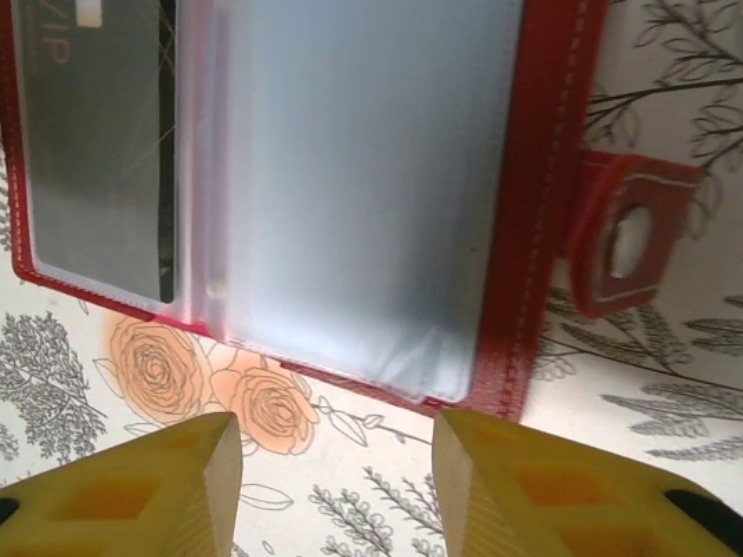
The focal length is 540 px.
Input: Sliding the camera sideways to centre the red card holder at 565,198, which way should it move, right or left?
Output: right
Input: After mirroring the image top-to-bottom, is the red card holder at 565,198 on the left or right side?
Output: right
